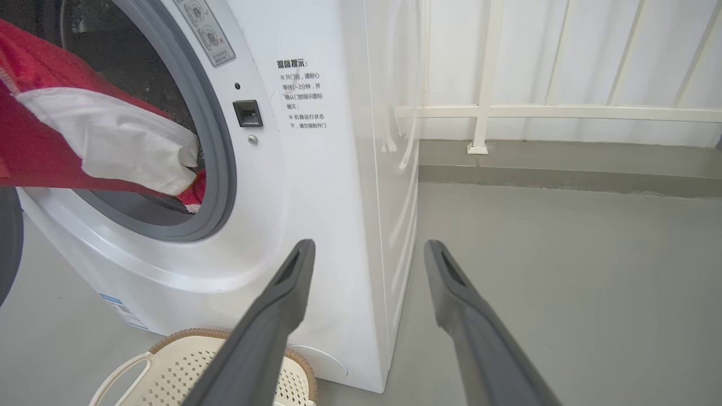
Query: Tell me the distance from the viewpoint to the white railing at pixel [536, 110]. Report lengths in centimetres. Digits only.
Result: 99.5
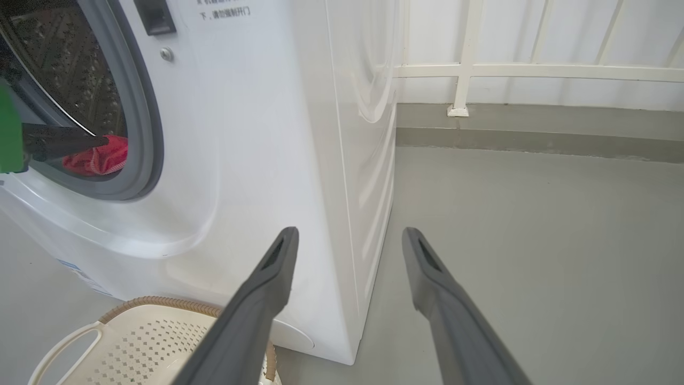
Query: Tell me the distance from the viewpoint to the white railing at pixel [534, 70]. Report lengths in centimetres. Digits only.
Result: 87.6
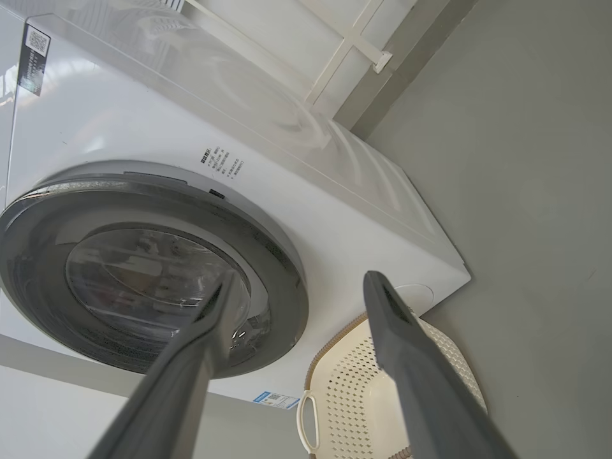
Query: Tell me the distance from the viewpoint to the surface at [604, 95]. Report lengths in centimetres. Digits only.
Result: 54.2
